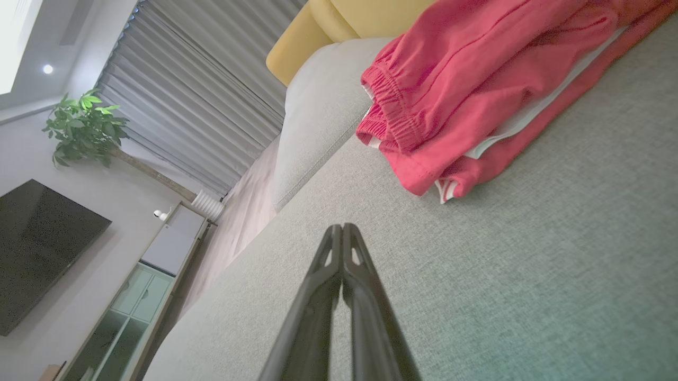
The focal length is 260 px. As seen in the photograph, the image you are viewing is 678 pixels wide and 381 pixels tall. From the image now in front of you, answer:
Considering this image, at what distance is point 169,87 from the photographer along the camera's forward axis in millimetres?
3222

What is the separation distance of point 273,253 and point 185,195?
3510 mm

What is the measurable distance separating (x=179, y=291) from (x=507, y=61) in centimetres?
294.8

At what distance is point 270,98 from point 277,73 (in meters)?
0.869

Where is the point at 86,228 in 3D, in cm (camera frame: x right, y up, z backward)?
(-222.0, -14.3, -221.5)

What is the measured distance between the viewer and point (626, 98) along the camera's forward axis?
0.133m

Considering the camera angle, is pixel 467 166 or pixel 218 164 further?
pixel 218 164

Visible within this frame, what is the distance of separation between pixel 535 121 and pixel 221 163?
416.8 centimetres

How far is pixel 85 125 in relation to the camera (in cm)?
250.2

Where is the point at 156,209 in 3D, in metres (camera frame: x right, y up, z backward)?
(-2.146, 0.027, -3.028)

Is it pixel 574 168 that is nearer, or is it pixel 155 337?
pixel 574 168

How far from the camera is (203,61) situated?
122.39 inches

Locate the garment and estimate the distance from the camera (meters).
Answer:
(476,80), 0.154 meters

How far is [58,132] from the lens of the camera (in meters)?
2.528

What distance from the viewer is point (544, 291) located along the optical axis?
11.8 cm

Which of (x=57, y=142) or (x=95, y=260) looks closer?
(x=95, y=260)

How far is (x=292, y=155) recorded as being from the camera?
0.699m

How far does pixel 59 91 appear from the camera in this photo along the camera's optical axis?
9.861 feet
